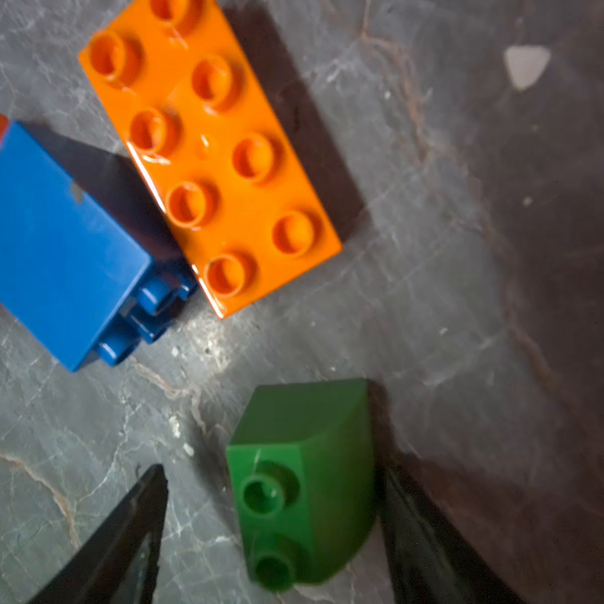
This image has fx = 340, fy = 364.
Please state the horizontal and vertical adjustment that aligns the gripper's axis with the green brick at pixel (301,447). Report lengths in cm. 0.8 centimetres right / 3.1 centimetres up
